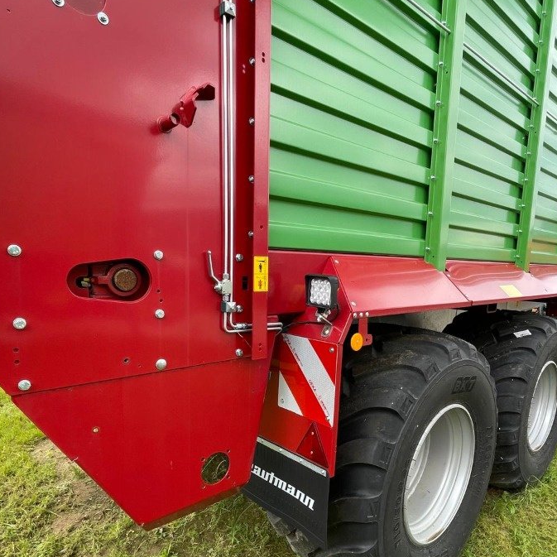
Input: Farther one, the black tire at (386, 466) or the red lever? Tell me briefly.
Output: The farther one is the black tire.
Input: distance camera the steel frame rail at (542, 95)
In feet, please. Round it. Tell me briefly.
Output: Approximately 10 feet.
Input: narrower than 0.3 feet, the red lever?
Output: Yes
